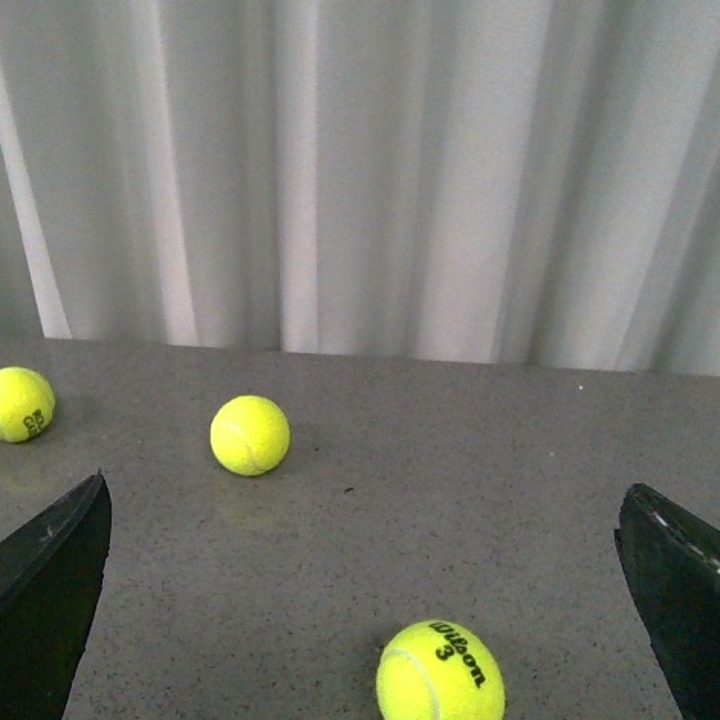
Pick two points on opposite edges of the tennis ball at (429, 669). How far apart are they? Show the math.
Physical span ≈ 6.4 cm
Opposite edges: (378, 669), (499, 669)
Apparent span = 499 - 378 = 121 px
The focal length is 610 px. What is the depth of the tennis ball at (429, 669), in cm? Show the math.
Distance from the camera = focal length · physical span / apparent span = 610 · 6.4 / 121 = 32.3 cm
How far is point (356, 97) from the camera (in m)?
0.58
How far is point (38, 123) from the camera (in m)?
0.60
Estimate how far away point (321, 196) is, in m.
0.62
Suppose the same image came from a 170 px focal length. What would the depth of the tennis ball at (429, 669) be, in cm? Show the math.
Distance from the camera = focal length · physical span / apparent span = 170 · 6.4 / 121 = 9.0 cm
